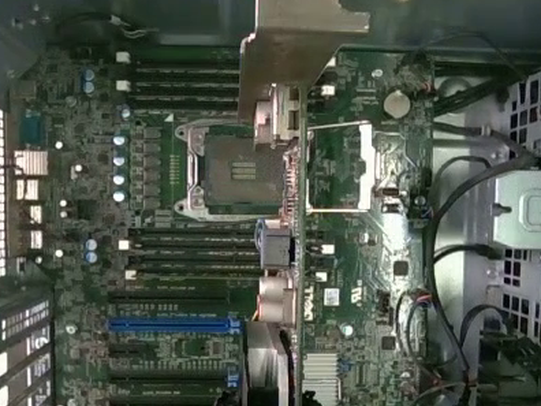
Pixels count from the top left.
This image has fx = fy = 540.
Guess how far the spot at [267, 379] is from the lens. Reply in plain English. Around 135 mm.
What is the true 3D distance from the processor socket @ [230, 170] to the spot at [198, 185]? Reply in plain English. Roughly 26 mm.
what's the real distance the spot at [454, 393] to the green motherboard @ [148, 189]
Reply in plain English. It's about 278 mm.
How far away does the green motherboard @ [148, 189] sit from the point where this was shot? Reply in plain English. I'd say 397 mm.
